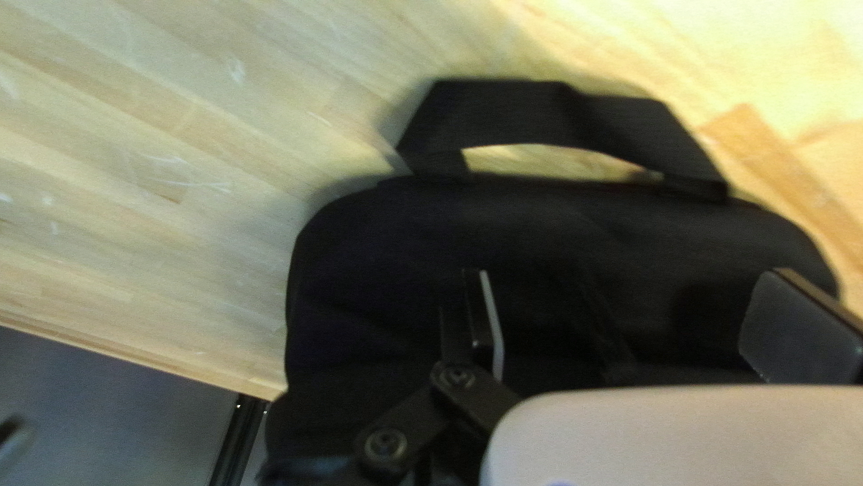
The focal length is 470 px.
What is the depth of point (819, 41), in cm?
14.1
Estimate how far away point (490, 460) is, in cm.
7.4
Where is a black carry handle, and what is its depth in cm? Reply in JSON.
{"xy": [474, 114], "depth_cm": 16.8}
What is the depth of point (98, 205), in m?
0.27
